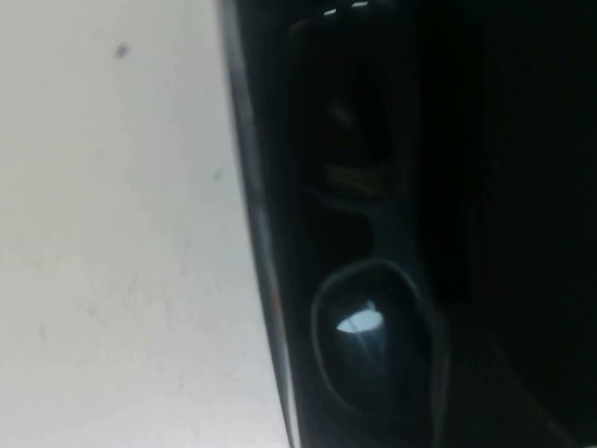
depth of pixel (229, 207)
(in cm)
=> Close to 21.2 centimetres.
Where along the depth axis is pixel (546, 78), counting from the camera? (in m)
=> The camera is 0.188 metres from pixel (546, 78).
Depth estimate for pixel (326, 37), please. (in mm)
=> Roughly 187 millimetres from the viewpoint.
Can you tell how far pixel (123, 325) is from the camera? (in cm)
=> Roughly 21.5 centimetres.
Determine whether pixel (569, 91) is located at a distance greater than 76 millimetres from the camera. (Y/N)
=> Y
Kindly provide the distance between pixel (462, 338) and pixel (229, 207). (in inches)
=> Roughly 4.9 inches in a straight line.
